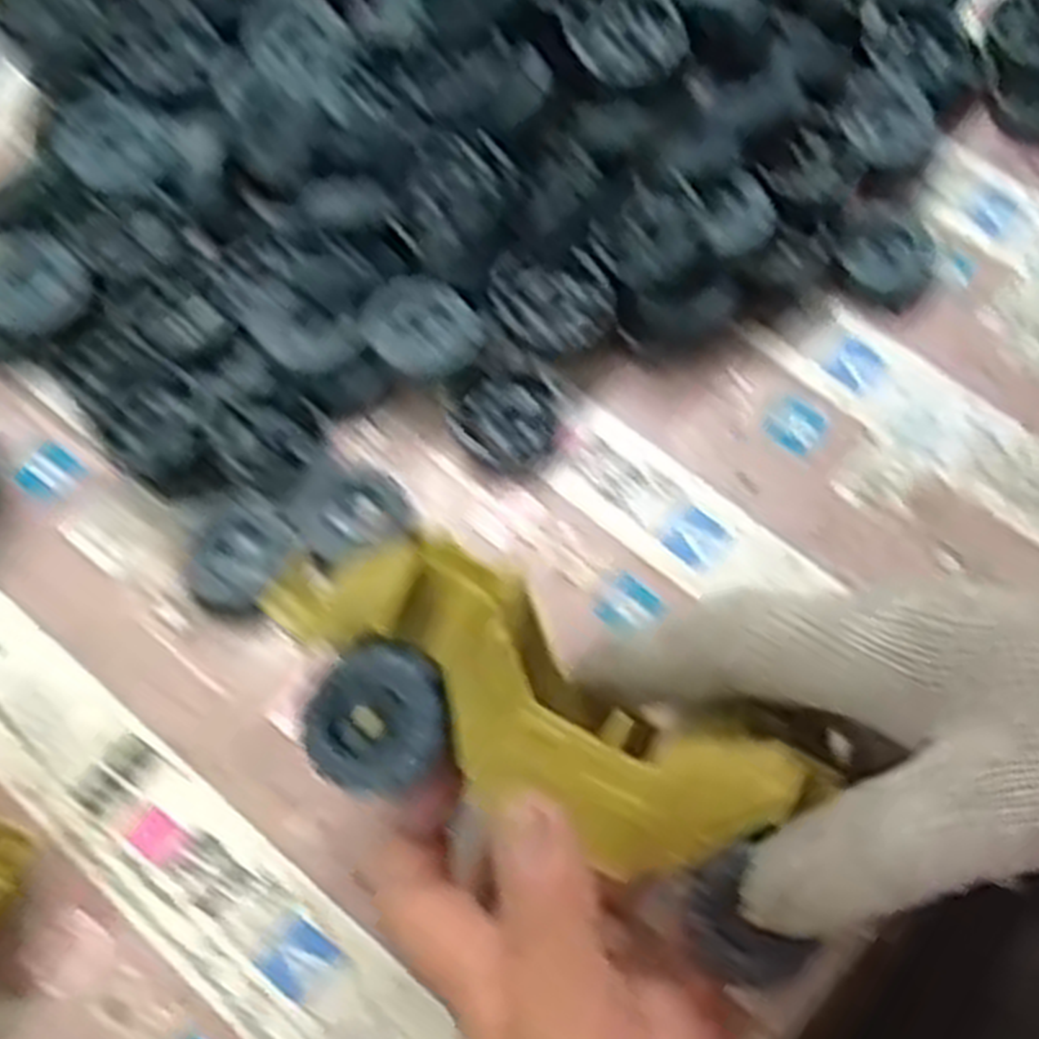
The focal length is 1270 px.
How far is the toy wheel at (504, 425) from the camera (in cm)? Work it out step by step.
Edge pixels: (447, 423), (563, 423)
True span ≈ 4.2 cm
Span in pixels = 563 - 447 = 116 px
Depth = focal length * true span / span in pixels = 1270 * 4.2 / 116 = 46.0 cm
